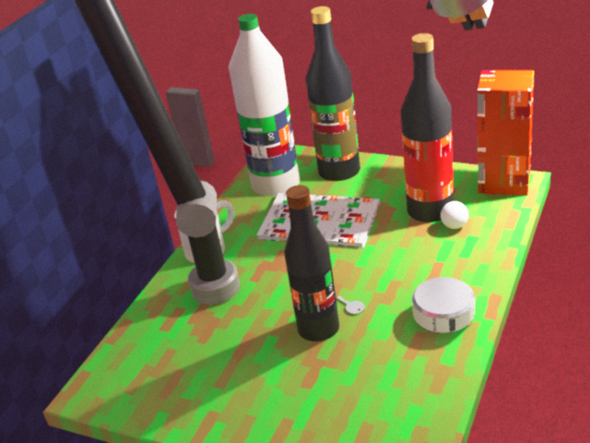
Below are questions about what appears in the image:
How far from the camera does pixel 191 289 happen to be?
128.7 centimetres

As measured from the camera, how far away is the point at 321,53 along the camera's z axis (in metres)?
1.39

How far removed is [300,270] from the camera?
1.12 metres

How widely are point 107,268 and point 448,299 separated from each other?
81.2cm

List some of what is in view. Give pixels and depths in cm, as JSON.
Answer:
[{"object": "key", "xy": [353, 306], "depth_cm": 123.5}]

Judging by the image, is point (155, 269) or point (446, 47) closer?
point (155, 269)

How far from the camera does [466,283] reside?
1.20m

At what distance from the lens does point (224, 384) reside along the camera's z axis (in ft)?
3.77

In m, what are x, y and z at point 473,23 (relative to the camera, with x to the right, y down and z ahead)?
(0.226, -0.251, 1.090)

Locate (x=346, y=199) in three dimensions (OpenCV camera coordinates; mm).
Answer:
(86, -36, 1446)

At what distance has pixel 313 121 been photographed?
1463mm

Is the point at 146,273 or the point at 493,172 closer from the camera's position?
the point at 493,172

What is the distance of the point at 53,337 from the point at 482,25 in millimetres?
982

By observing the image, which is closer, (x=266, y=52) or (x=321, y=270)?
(x=321, y=270)

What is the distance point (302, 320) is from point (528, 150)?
1.538 feet

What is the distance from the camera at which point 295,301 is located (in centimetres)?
116.4

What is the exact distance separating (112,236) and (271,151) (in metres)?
0.46

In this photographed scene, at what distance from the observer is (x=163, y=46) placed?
4189 millimetres
